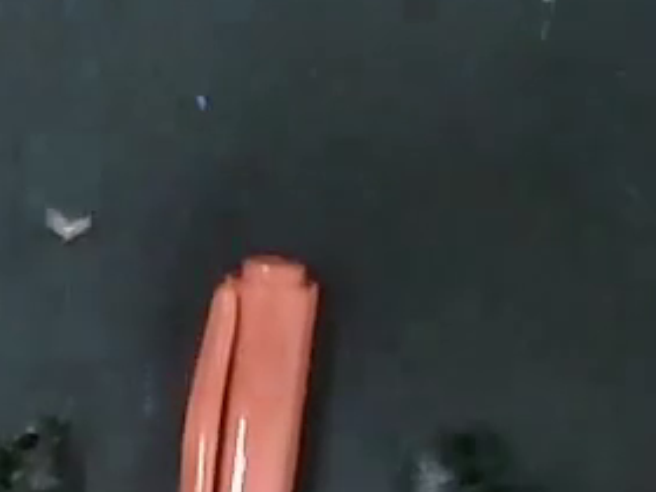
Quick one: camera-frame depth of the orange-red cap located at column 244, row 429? The camera is 0.136m from the orange-red cap located at column 244, row 429.
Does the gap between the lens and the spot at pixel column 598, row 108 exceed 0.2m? No.
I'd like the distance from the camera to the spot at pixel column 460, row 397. Somewhere near 0.143m.
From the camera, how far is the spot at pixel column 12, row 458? 0.116m, roughly.
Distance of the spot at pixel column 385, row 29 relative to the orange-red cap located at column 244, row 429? ~0.053m
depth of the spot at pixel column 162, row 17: Roughly 0.130m.
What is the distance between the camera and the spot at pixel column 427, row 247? Roughly 0.139m.
